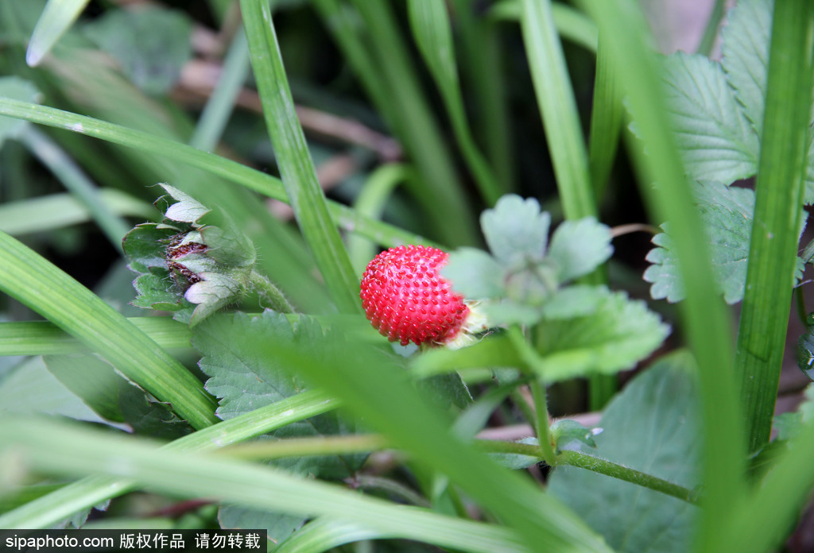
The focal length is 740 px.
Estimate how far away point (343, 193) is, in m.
0.163
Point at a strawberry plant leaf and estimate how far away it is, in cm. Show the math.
Position in the image: (265, 376)
Opposite edges: (211, 317), (351, 472)
Apparent size = sqrt((351 - 211)^2 + (472 - 317)^2) = 209 px
Physical size ≈ 2.3 cm
Distance = focal length * physical size / apparent size = 740 * 2.3 / 209 = 8.1 cm
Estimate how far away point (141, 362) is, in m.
0.080
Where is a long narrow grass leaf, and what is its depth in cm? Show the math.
Position in the image: (75, 183)
Opposite edges: (27, 129), (123, 237)
Apparent size = sqrt((123 - 27)^2 + (237 - 129)^2) = 144 px
Physical size ≈ 2.5 cm
Distance = focal length * physical size / apparent size = 740 * 2.5 / 144 = 12.8 cm
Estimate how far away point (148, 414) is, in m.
0.084
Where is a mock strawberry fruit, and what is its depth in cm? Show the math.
Position in the image: (412, 297)
Opposite edges: (373, 260), (456, 338)
Apparent size = sqrt((456 - 373)^2 + (338 - 260)^2) = 114 px
Physical size ≈ 1.2 cm
Distance = focal length * physical size / apparent size = 740 * 1.2 / 114 = 7.8 cm
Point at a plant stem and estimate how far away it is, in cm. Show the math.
Position in the image: (626, 474)
Opposite edges: (560, 453), (695, 496)
Apparent size = sqrt((695 - 560)^2 + (496 - 453)^2) = 142 px
Physical size ≈ 1.5 cm
Distance = focal length * physical size / apparent size = 740 * 1.5 / 142 = 7.8 cm
